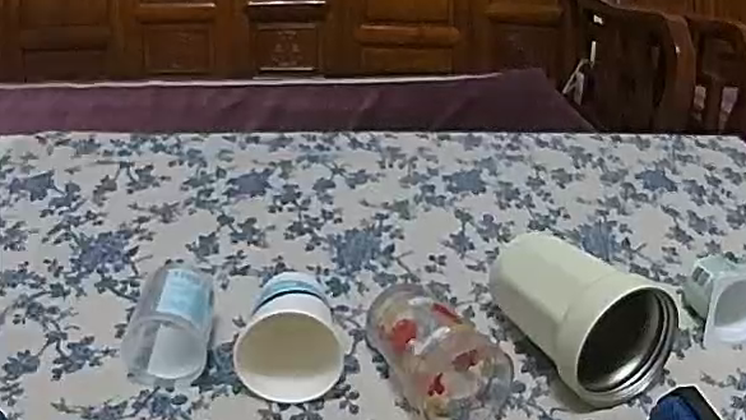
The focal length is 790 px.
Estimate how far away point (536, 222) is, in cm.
75.6
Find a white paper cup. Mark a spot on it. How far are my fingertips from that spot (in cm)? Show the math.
Where the fingertips would meet: pixel (331, 384), depth ~ 13.1 cm
White paper cup: pixel (287, 351), depth ~ 50.4 cm
Forward = object depth - fingertip depth = 50.4 - 13.1 = 37.3 cm
Right of the fingertips ~ -2.9 cm
Down from the fingertips ~ 7.7 cm
Total distance = sqrt(forward**2 + right**2 + down**2) = sqrt(37.3**2 + (-2.9)**2 + 7.7**2) = 38.2 cm
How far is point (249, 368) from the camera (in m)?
0.51
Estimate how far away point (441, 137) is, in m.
0.96
